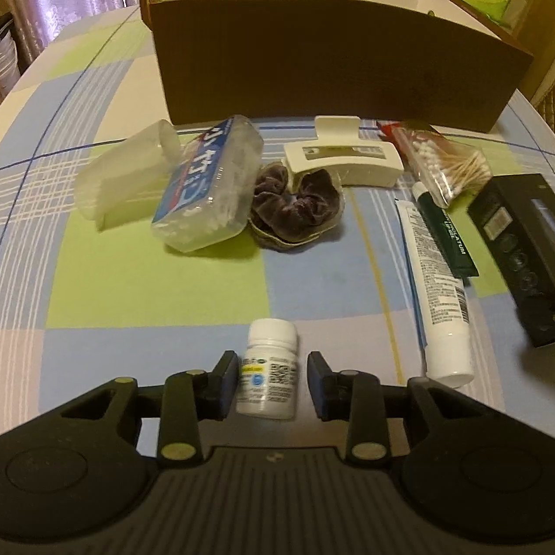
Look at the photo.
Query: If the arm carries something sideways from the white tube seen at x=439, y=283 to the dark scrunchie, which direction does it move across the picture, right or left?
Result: left
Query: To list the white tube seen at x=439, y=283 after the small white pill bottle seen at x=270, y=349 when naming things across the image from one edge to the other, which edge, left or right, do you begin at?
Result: left
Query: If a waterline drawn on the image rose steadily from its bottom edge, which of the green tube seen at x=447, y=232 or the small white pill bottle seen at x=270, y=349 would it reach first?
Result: the small white pill bottle
